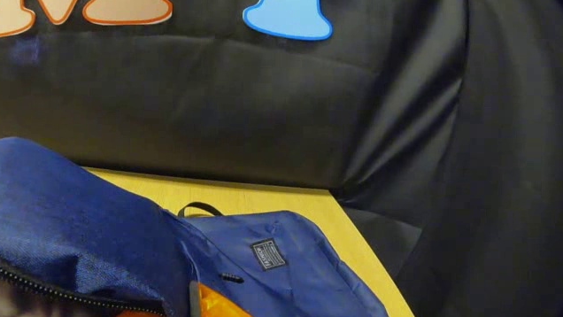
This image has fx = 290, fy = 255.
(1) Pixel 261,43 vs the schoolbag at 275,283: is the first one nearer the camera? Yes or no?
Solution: No.
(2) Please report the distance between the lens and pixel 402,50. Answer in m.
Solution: It's 0.553 m away.
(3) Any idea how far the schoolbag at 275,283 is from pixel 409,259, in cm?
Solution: About 70.0 cm.
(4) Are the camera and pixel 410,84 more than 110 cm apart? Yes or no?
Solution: No.
